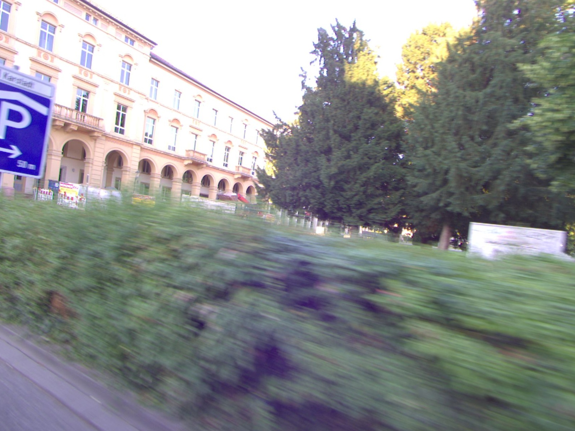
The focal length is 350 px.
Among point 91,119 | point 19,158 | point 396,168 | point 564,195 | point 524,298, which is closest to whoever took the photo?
point 524,298

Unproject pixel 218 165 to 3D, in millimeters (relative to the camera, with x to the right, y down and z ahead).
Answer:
(-9425, -6628, 48618)

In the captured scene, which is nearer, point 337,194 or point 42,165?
point 42,165

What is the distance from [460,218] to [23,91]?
17890mm

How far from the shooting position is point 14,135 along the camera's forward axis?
18.9 ft

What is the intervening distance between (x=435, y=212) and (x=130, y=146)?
3020cm

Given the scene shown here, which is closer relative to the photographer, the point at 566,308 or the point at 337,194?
the point at 566,308

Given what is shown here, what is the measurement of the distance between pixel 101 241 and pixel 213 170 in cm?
4598

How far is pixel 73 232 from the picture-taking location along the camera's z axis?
307 cm

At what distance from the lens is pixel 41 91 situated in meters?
6.00

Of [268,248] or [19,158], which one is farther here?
[19,158]

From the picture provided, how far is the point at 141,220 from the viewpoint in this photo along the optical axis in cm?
312

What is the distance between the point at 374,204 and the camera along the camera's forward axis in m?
18.8

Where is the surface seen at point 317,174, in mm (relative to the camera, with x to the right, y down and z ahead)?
(1655, -2174, 19453)

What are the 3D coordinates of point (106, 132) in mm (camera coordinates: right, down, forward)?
(-17265, -7644, 34007)

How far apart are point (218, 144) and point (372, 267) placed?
1895 inches

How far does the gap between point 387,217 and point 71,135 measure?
28.0 m

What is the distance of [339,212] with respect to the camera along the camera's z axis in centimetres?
1961

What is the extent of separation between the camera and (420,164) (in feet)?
52.6

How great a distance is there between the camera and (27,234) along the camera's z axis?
339cm

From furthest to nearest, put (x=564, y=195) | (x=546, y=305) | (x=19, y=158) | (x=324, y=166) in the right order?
1. (x=324, y=166)
2. (x=564, y=195)
3. (x=19, y=158)
4. (x=546, y=305)

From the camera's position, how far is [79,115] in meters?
30.6

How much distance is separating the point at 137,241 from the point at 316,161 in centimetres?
1816
